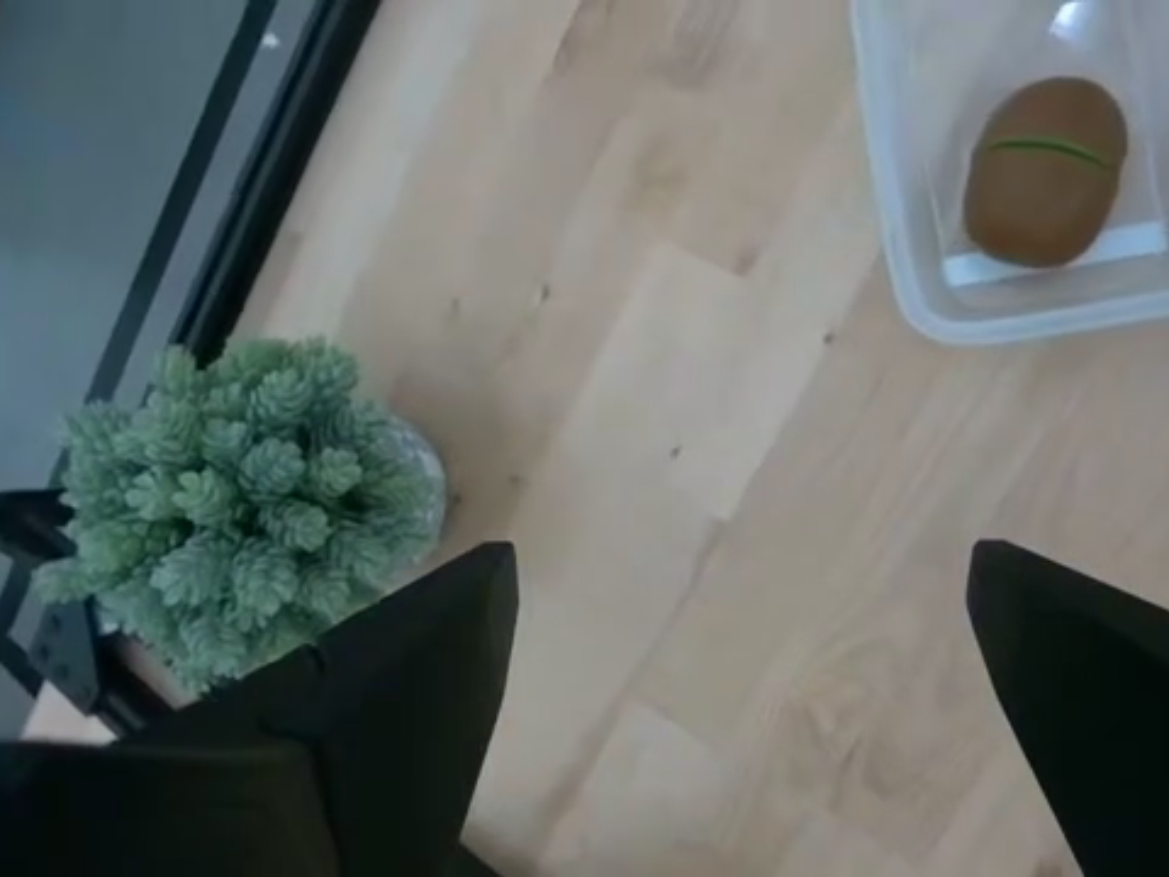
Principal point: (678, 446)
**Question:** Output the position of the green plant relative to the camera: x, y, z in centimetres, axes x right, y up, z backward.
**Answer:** (-15.7, -1.8, -28.9)

